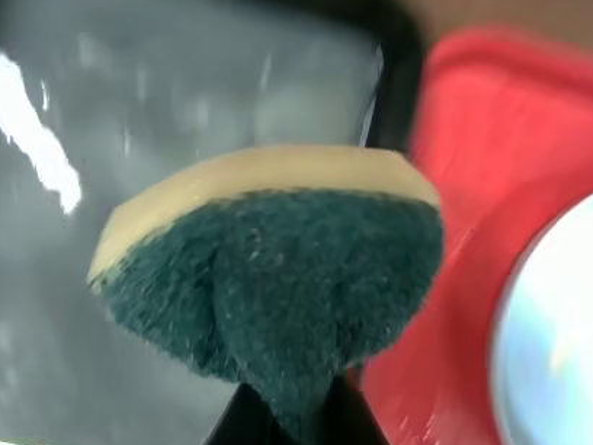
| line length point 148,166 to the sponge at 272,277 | 0.15 metres |
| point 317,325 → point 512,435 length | 0.22 metres |
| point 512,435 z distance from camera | 0.24 metres |
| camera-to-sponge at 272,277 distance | 0.07 metres |
